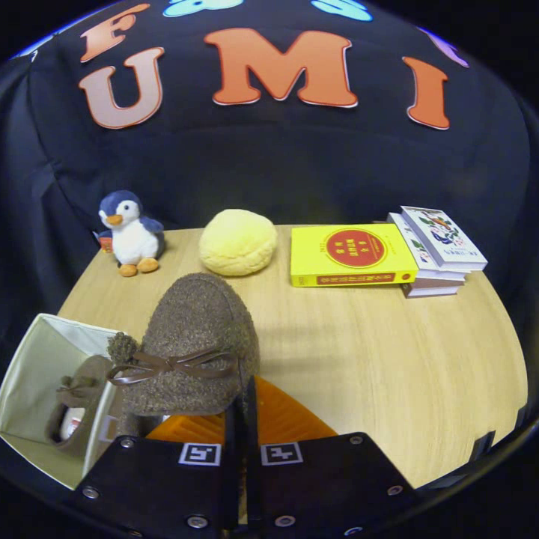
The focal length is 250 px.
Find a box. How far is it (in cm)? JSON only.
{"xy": [61, 341], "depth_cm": 31.1}
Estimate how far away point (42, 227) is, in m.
0.676
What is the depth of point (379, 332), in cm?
37.9
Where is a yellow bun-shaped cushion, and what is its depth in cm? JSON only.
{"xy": [237, 240], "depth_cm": 46.8}
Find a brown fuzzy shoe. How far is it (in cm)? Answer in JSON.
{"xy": [180, 373], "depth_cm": 11.6}
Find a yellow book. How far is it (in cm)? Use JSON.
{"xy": [343, 255], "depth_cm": 47.0}
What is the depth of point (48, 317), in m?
0.278
